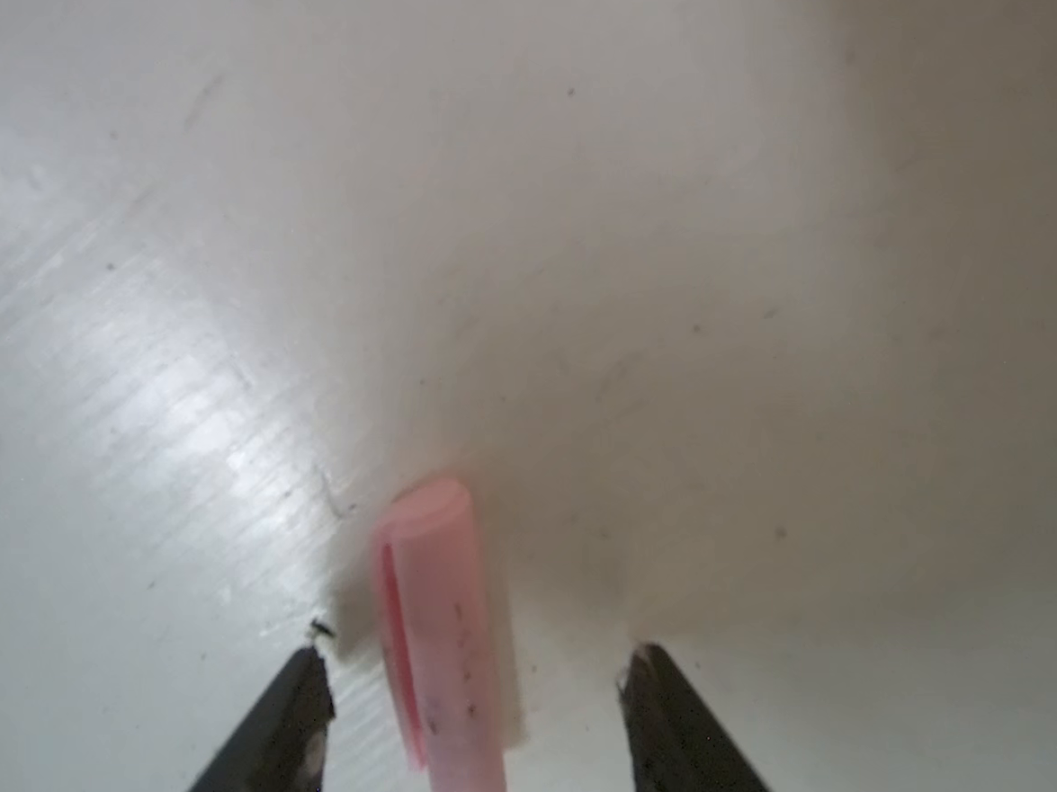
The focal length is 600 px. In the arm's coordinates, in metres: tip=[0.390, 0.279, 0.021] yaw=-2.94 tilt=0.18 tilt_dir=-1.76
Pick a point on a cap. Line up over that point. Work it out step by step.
Cap: at (449, 657)
Where the gripper would land: (470, 678)
Gap right in the image: about -0.003 m
Gap up in the image: about 0.004 m
Image right, in the arm's axes = (cos(yaw), sin(yaw)) = (cos(-2.94), sin(-2.94)) = (-0.980, -0.200)
Image up, in the arm's axes = (-sin(yaw), cos(yaw)) = (0.200, -0.980)
Move = gap right * image right + gap up * image up = -0.003 * (-0.980, -0.200) + 0.004 * (0.200, -0.980) = (0.004, -0.003) m
Goal = tip + move = (0.390, 0.279) + (0.004, -0.003) = (0.394, 0.276) m
Distance to move = sqrt(0.004^2 + (-0.003)^2) = 0.005 m
Lined up already (within 0.02 m)? 0.005 < 0.02, so yes
